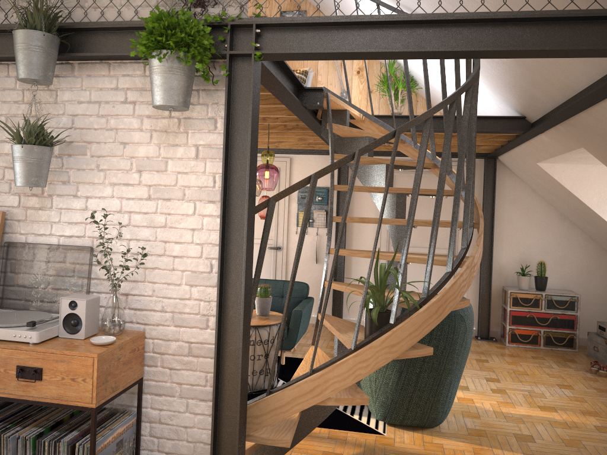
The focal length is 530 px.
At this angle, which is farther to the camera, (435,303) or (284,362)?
(284,362)

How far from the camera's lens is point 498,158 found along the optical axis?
22.3ft

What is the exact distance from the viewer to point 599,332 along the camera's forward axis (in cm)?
606

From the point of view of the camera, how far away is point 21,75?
8.38 ft

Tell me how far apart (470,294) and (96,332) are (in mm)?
5476

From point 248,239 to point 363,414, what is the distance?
7.62 ft

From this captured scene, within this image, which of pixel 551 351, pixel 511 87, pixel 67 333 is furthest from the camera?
pixel 551 351

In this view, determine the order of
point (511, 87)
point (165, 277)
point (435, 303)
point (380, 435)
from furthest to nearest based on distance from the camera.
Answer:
1. point (511, 87)
2. point (380, 435)
3. point (435, 303)
4. point (165, 277)

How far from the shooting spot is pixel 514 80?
4073 mm

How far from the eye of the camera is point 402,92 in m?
6.59

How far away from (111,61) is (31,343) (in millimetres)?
1446

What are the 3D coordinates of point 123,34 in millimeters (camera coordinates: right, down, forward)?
(-921, -876, 2688)

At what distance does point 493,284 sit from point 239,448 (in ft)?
17.0

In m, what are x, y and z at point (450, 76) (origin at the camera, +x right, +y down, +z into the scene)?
(1.47, -1.30, 5.28)

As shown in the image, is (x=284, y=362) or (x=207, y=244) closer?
(x=207, y=244)

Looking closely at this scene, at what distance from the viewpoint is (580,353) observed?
630 cm

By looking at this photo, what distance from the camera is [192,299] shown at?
2.65 m

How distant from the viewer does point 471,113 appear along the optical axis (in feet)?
11.0

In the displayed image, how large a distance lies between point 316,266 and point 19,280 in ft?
15.9

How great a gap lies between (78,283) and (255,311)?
97.0 inches

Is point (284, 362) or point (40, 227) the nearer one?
point (40, 227)

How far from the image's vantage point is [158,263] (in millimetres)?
2686

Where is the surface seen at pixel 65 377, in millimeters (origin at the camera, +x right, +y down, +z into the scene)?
(-1028, 746, 2269)
